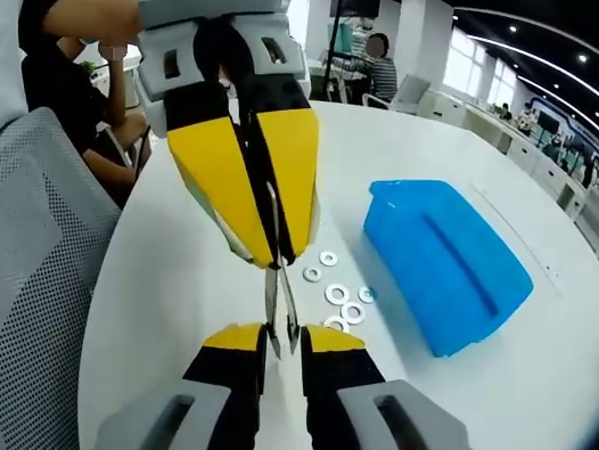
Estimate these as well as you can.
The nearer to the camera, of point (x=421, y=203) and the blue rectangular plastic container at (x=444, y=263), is the blue rectangular plastic container at (x=444, y=263).
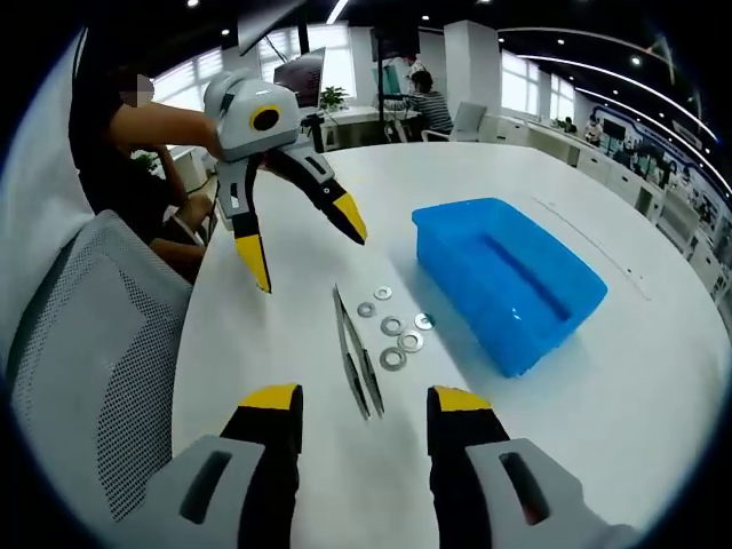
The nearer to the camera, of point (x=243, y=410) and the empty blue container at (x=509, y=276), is point (x=243, y=410).
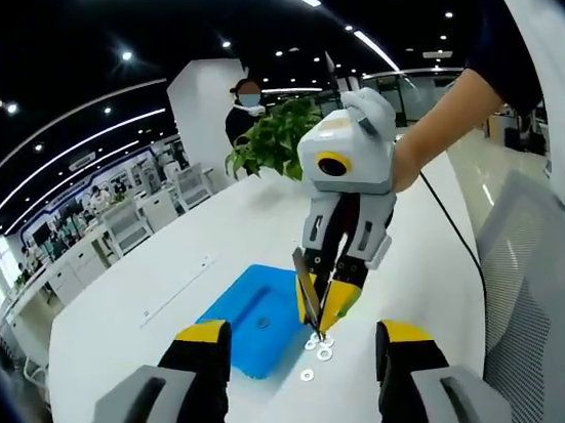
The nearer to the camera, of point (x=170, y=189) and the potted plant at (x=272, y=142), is the potted plant at (x=272, y=142).
